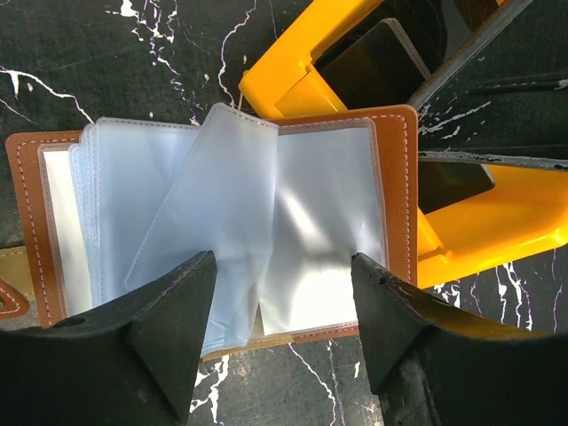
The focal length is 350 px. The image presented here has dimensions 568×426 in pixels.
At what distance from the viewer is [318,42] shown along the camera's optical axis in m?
0.122

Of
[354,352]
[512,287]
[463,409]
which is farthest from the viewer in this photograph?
[512,287]

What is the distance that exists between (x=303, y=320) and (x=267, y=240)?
0.131 feet

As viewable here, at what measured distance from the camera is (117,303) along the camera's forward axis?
89mm

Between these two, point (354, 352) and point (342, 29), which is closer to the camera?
point (342, 29)

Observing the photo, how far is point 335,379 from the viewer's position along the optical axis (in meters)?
0.183

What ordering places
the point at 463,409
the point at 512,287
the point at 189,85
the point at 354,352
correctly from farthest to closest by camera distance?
the point at 512,287 > the point at 354,352 > the point at 189,85 > the point at 463,409

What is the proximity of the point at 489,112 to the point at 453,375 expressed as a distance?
0.086 m

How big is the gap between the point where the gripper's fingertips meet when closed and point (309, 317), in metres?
0.028

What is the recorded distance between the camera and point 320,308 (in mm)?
150

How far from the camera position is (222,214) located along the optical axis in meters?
0.139

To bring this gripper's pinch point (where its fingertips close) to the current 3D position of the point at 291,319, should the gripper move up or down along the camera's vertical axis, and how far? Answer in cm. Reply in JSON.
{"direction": "down", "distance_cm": 2.6}

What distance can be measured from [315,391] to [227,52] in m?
0.172

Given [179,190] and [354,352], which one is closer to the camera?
[179,190]

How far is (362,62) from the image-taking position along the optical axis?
16.9cm

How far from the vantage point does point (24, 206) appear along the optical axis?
126 mm

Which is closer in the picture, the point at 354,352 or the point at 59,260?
the point at 59,260

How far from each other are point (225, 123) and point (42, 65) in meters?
0.076

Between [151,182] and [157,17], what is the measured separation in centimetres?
7.3

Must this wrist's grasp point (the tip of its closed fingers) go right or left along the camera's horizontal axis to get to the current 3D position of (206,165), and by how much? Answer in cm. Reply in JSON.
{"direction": "left", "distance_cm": 2.8}

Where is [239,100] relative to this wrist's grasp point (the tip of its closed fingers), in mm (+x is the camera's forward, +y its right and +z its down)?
(11, -19, -73)

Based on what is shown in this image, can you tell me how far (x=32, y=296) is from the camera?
13.4 centimetres

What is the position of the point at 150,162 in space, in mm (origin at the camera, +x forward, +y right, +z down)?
(132, -52, -20)

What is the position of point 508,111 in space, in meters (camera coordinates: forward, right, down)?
(0.107, 0.070, -0.033)

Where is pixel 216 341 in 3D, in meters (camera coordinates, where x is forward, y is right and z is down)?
(0.152, -0.030, 0.055)

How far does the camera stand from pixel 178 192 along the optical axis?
13.6 cm

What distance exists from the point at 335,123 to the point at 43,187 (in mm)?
109
